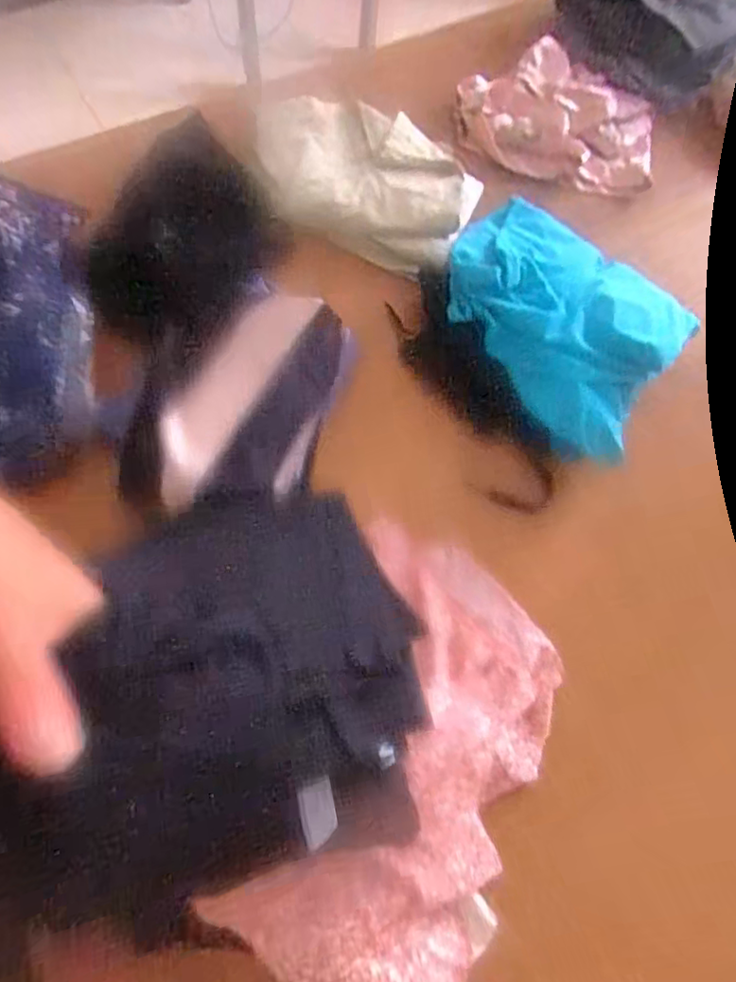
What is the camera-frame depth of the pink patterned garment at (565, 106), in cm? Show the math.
Edges: (476, 75), (642, 191)
True size parallel to the image plane ≈ 28.6 cm
Apparent size = √((642 − 476)² + (191 − 75)²) = 203 px
Focal length ≈ 600 px
Distance = focal length × true size ÷ apparent size = 600 × 28.6 ÷ 203 = 84.5 cm
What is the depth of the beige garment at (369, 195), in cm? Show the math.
Edges: (255, 120), (471, 219)
True size parallel to the image plane ≈ 29.8 cm
Apparent size = √((471 − 255)² + (219 − 120)²) = 238 px
Distance = focal length × true size ÷ apparent size = 600 × 29.8 ÷ 238 = 75.1 cm
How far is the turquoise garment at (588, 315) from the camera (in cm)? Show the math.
Edges: (452, 242), (658, 377)
True size parallel to the image plane ≈ 28.4 cm
Apparent size = √((658 − 452)² + (377 − 242)²) = 246 px
Distance = focal length × true size ÷ apparent size = 600 × 28.4 ÷ 246 = 69.3 cm
